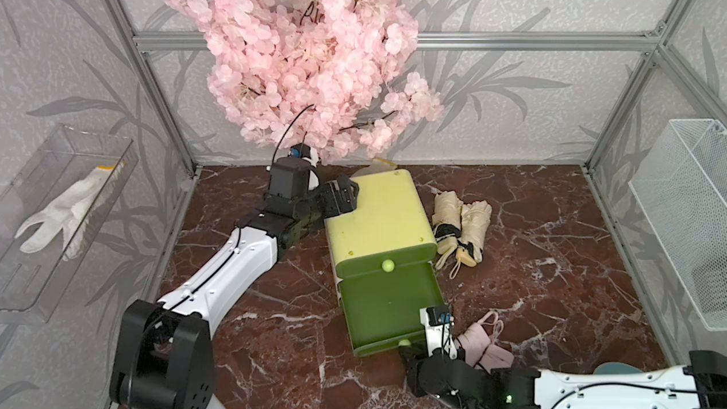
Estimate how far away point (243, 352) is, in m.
0.885
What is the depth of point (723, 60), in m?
0.825
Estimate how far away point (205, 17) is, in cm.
60.2
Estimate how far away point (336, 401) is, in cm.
82.6
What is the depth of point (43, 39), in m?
0.738
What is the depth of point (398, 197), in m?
0.874
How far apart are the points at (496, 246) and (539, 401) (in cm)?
53.9
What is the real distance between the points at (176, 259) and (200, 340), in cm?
66.2
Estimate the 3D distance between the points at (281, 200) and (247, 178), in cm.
57.5
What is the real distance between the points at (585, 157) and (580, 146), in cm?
4.7
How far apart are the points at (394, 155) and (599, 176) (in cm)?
60.5
